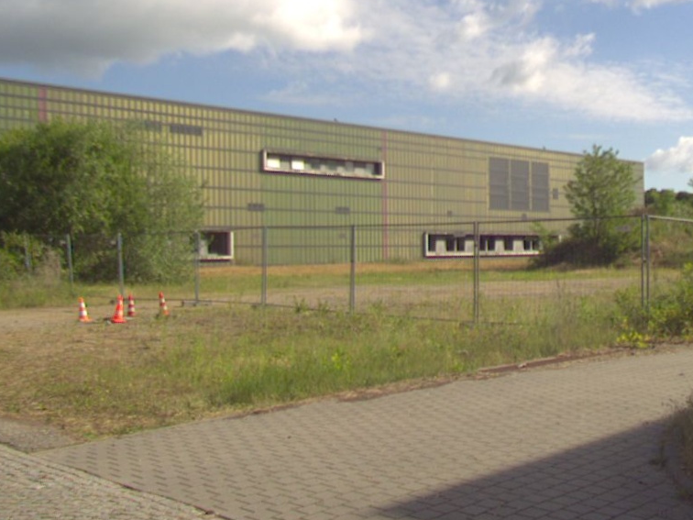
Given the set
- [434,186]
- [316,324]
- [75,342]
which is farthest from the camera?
[434,186]

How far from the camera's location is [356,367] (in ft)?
34.9

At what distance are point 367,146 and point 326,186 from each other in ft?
16.1

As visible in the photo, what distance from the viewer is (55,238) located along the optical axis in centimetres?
3517

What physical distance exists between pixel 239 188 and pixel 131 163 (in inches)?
864

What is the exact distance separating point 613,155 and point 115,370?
51915mm

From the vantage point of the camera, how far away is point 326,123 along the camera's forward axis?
63659 millimetres

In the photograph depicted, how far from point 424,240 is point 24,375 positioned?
2313 inches

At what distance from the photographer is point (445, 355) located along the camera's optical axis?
1102 cm

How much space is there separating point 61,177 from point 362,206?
32.3 m

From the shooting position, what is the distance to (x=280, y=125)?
61.1 m

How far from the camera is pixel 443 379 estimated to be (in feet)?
32.7

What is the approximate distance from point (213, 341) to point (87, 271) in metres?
22.0

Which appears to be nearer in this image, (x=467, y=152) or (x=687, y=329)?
(x=687, y=329)

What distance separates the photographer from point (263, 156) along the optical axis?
196 ft

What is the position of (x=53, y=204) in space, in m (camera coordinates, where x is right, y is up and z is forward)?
(-10.52, 1.97, 34.64)

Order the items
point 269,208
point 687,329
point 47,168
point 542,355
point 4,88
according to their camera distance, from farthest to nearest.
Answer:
point 269,208 > point 4,88 > point 47,168 > point 687,329 > point 542,355

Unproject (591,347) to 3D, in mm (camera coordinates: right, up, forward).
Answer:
(3450, -1190, 12609)

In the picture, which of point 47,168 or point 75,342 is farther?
point 47,168

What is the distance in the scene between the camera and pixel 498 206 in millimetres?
76264

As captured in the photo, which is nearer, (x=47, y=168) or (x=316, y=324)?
(x=316, y=324)

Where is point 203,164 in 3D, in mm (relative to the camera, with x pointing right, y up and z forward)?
(-8563, 5696, 57127)

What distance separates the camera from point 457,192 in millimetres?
72824
